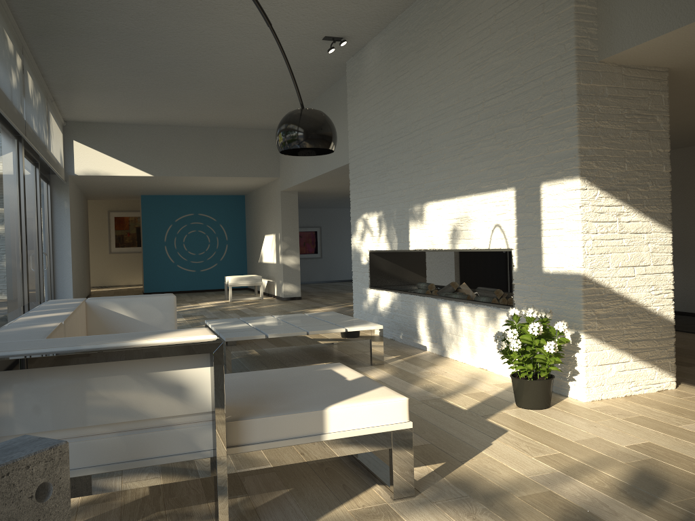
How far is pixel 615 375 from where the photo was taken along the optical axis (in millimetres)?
3501

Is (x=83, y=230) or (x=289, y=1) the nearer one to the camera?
(x=289, y=1)

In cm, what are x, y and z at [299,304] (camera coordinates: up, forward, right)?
(-86, 987, -78)

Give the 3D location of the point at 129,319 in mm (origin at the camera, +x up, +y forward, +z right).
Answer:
(-414, 3745, -1354)

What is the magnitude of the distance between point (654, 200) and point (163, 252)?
37.3ft

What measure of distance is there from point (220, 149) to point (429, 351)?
648cm

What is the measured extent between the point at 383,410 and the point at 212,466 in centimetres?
62

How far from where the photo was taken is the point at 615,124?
3.51 m

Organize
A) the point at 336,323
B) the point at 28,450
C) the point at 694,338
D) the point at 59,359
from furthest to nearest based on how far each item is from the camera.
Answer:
1. the point at 694,338
2. the point at 336,323
3. the point at 59,359
4. the point at 28,450

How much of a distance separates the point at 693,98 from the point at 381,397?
146 inches

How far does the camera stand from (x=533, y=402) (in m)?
3.30

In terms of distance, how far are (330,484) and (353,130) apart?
16.2 ft

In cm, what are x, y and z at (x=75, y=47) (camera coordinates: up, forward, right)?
(210, 614, -277)

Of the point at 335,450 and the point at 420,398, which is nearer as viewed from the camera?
the point at 335,450

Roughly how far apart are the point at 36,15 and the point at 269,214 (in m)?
6.57

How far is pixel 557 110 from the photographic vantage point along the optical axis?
3.56m

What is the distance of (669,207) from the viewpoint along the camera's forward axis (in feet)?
12.0

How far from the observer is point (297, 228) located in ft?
35.5

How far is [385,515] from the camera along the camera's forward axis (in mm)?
2067

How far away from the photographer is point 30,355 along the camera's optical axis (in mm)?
1748

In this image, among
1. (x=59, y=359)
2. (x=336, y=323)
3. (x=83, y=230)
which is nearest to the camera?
(x=59, y=359)

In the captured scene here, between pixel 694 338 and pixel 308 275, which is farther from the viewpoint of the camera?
pixel 308 275

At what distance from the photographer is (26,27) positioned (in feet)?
18.3
